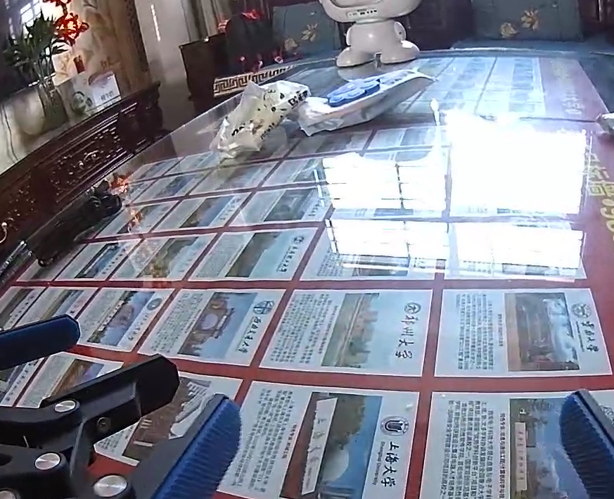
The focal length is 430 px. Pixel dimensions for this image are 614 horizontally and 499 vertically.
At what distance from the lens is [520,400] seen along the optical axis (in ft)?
0.600

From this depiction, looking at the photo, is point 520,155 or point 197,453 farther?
point 520,155

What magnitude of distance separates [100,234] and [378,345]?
0.407m

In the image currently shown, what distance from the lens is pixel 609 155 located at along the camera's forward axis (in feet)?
1.219

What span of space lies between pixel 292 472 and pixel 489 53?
3.506 ft

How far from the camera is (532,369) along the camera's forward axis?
0.195 m

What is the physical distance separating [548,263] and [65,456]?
0.286 m

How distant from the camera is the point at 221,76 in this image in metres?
1.973

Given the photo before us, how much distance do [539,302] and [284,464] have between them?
0.572 ft

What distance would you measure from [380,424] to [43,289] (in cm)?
40.9

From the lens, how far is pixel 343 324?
265 mm

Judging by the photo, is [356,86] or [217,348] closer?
[217,348]

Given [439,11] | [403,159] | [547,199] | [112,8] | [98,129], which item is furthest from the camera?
[112,8]

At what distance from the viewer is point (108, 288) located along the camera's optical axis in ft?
1.250

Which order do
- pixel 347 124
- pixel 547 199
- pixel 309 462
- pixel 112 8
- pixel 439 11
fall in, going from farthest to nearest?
pixel 112 8 → pixel 439 11 → pixel 347 124 → pixel 547 199 → pixel 309 462

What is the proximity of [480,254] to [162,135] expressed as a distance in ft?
6.966

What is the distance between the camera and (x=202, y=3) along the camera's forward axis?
2.288 metres

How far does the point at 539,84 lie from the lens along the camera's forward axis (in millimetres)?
632

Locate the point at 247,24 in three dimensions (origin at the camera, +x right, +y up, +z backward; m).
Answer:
(-0.340, 1.099, -1.915)

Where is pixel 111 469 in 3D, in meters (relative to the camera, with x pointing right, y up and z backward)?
(-0.122, -0.123, -0.212)

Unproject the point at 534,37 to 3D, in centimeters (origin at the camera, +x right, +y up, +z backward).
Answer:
(94.7, 96.9, -155.2)

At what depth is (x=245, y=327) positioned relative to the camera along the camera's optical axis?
11.27 inches

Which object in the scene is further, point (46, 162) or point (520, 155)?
point (46, 162)
